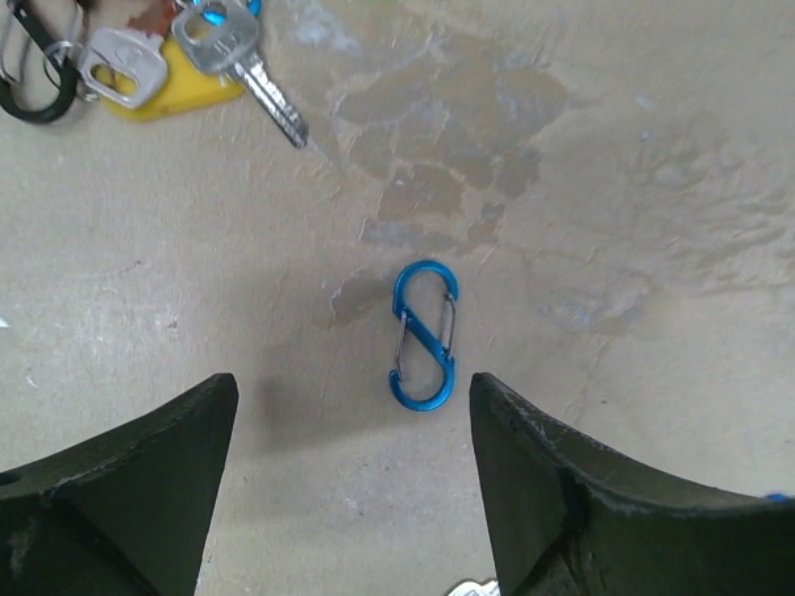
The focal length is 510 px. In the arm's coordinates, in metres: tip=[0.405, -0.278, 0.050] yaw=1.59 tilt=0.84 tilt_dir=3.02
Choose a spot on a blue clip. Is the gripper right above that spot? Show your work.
Blue clip: at (410, 321)
Spot straight below the gripper: (342, 371)
Gap right in the picture: about 0.023 m
Gap up in the picture: about 0.017 m
Picture right, in the arm's axes = (cos(yaw), sin(yaw)) = (cos(1.59), sin(1.59)) = (-0.019, 1.000)
Picture up, in the arm's axes = (-sin(yaw), cos(yaw)) = (-1.000, -0.019)
Move = gap right * picture right + gap up * picture up = 0.023 * (-0.019, 1.000) + 0.017 * (-1.000, -0.019) = (-0.017, 0.023) m
New position = tip + move = (0.405, -0.278) + (-0.017, 0.023) = (0.388, -0.255) m
Distance to move = sqrt((-0.017)^2 + 0.023^2) = 0.029 m
Lined up (within 0.02 m)? 0.029 >= 0.02, so no
